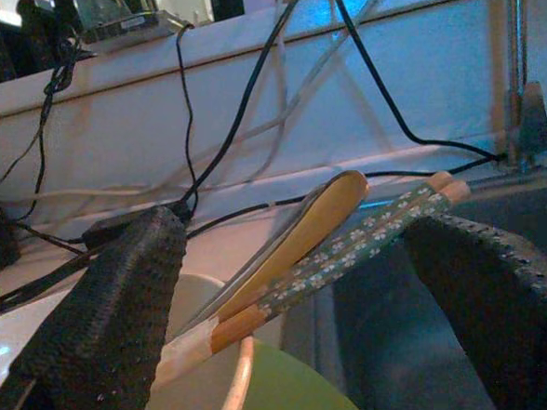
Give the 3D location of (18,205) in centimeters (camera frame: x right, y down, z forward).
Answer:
(-36.4, 0.1, 53.2)

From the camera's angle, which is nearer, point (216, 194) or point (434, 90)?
point (434, 90)

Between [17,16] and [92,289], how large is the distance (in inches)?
25.14

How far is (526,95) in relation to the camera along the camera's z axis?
14.28 inches

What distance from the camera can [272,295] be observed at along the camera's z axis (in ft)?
0.353

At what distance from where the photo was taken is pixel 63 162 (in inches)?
20.04

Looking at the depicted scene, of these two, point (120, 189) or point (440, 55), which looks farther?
point (120, 189)

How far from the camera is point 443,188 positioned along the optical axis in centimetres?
10.2

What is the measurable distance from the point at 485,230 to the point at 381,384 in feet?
1.087

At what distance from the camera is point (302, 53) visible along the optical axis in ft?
1.414

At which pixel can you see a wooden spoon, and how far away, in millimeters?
[292, 237], 113 millimeters

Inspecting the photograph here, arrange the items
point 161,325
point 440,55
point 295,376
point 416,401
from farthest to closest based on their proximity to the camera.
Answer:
1. point 440,55
2. point 416,401
3. point 295,376
4. point 161,325

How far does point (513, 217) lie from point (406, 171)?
12.4 cm

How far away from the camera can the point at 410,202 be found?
0.339 ft

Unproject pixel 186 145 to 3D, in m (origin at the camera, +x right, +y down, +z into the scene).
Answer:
(-0.110, -0.075, 0.474)

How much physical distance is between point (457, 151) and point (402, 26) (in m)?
0.157

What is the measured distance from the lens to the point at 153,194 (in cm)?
50.6

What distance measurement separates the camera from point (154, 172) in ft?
1.633
